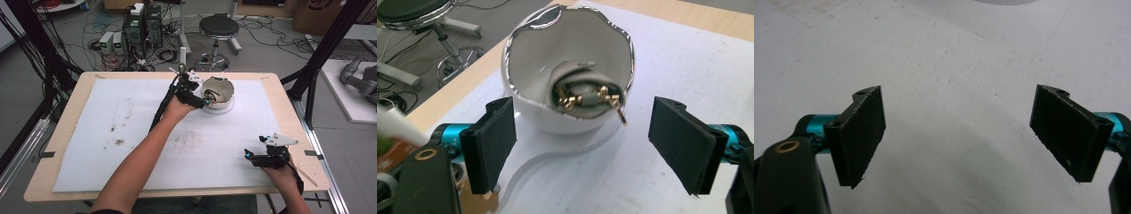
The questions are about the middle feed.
**The surface at (411, 62) or the bowl at pixel (536, 56): which one is nearer the camera?**
The bowl at pixel (536, 56).

**The surface at (564, 192) or the surface at (702, 184): which one is nearer the camera?**
The surface at (702, 184).

**The surface at (708, 130) or the surface at (604, 152): which one is nearer the camera?**
The surface at (708, 130).

**The surface at (660, 74) or the surface at (571, 130): which one is nearer the camera?**
The surface at (571, 130).

